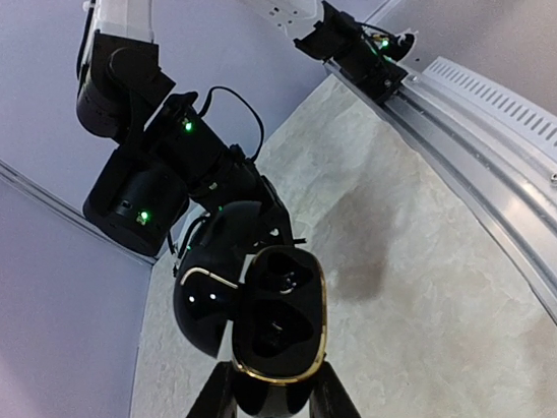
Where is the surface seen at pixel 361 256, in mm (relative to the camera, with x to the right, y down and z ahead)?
(91, 52, 370)

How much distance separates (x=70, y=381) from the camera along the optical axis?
57.0cm

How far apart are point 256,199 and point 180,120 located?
0.102 m

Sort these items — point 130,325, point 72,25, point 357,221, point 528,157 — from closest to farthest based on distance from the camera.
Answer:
point 528,157
point 357,221
point 72,25
point 130,325

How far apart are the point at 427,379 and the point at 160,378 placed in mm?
505

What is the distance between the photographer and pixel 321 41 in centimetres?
47.0

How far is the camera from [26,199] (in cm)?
78.2

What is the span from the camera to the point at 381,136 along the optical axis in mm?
449

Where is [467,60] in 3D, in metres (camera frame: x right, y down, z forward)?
(0.250, -0.193, 0.381)

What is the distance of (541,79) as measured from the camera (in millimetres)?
275

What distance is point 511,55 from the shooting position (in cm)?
32.2

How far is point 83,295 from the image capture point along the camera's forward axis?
0.745m

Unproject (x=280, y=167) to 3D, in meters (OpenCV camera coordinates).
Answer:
(0.003, -0.077, 0.640)

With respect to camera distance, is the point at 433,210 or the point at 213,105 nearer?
the point at 433,210

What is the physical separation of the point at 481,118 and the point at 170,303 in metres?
0.662

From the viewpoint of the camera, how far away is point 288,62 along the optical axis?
730 millimetres

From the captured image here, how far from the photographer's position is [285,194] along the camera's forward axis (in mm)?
568

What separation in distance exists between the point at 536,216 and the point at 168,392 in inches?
23.02

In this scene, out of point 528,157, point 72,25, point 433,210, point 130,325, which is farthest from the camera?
point 130,325

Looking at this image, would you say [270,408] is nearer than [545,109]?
Yes

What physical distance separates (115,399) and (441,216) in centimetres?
72.0

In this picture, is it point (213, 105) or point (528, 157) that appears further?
point (213, 105)

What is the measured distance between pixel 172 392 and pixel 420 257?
1.499 ft
